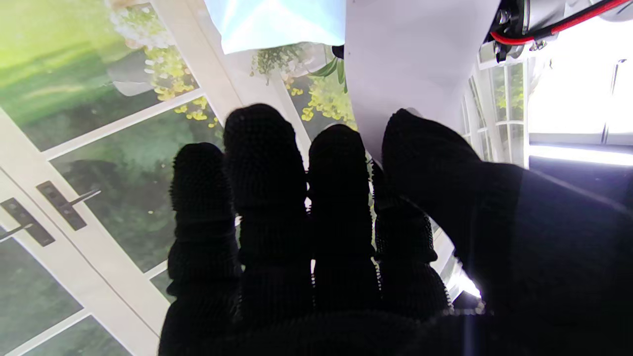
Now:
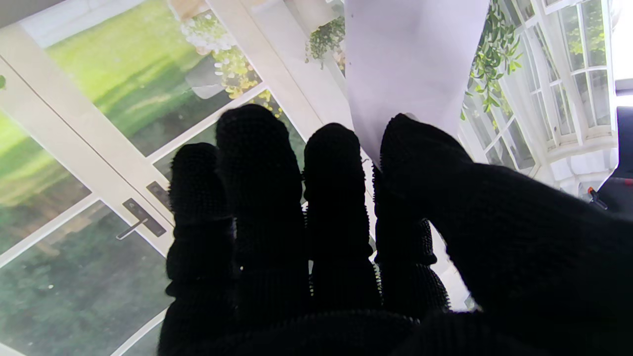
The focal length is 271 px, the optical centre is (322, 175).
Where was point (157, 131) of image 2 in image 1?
[60, 124]
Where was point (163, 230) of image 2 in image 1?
[51, 239]
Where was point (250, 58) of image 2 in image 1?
[188, 62]
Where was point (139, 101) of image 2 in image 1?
[43, 87]
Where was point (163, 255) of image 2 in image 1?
[48, 268]
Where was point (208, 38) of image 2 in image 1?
[142, 32]
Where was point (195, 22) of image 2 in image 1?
[128, 13]
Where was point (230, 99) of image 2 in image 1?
[159, 100]
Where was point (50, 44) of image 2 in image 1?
out of view
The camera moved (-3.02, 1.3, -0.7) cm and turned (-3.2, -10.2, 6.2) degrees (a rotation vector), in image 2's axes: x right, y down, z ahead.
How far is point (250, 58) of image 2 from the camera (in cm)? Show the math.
Match in image 1: (188, 62)
Lens distortion: small
Corrected for the turn = (188, 62) rotated by (3.2, 10.2, -6.2) degrees = (230, 65)
Parallax in x = 230 - 250 = -20 px
Pixels from centre = 230 - 322 = -92 px
Depth = (focal length · move right - pixels from centre · move ahead) / parallax = (271 · (-3.02) - (-92) · (-0.7)) / (-20) = (-818.42 - 64.4) / (-20) = -882.82 / (-20) = 44.1 cm
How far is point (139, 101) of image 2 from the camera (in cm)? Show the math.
Match in image 1: (43, 87)
Lens distortion: too large to triangulate
Depth ≈ 38.5 cm
